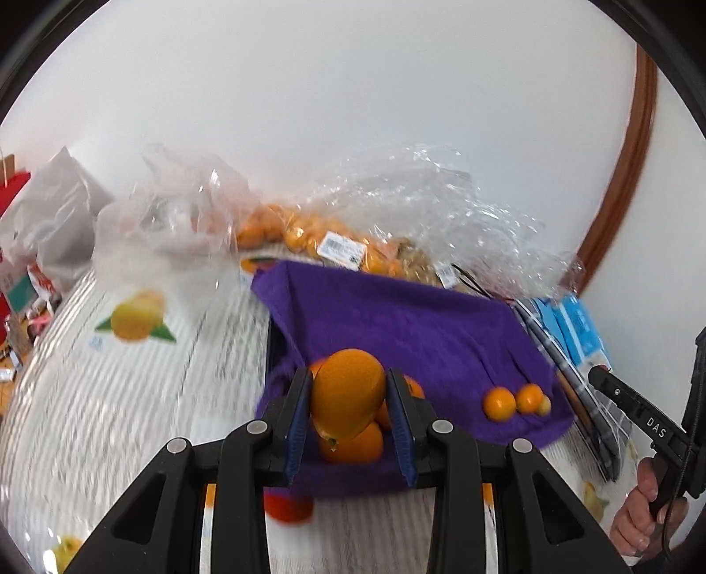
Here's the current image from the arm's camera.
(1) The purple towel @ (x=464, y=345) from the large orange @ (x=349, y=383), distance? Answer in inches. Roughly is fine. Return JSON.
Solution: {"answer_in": 10}
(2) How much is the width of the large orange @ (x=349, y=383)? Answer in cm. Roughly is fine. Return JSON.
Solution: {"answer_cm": 3}
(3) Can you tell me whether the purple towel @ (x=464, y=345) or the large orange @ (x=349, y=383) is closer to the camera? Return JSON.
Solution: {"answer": "large orange"}
